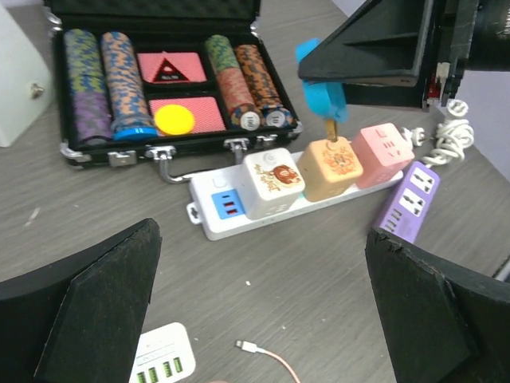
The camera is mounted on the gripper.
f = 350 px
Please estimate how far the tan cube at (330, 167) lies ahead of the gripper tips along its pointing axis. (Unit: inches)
Approximately 7.6 in.

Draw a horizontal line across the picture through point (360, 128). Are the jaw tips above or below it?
Below.

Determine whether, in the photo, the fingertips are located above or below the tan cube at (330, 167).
Below.

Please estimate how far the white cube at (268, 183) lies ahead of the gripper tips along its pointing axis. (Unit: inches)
Approximately 6.2 in.

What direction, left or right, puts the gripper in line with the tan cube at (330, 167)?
Right.

